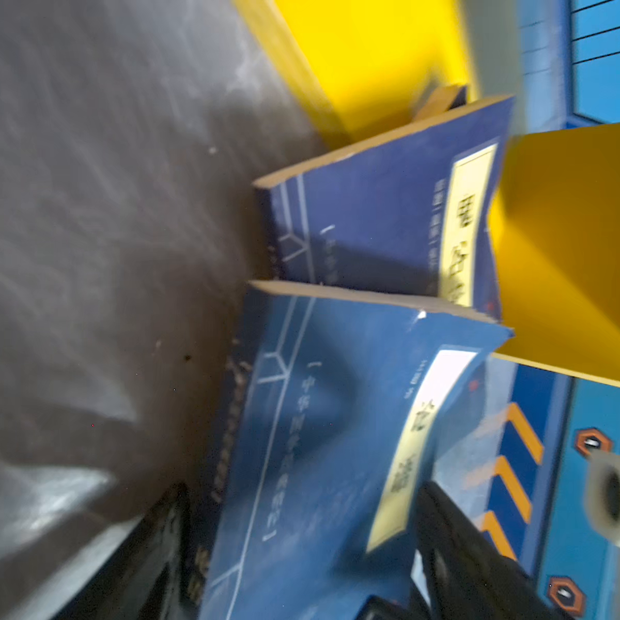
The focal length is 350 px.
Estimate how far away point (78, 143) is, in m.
0.074
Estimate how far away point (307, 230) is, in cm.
9.5
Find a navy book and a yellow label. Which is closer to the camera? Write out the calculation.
Navy book: at (354, 463), depth ≈ 11.8 cm
Yellow label: at (450, 362), depth ≈ 14.1 cm
Compare the depths: 11.8 < 14.1
Closer to the camera: navy book
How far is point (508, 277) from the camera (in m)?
0.287
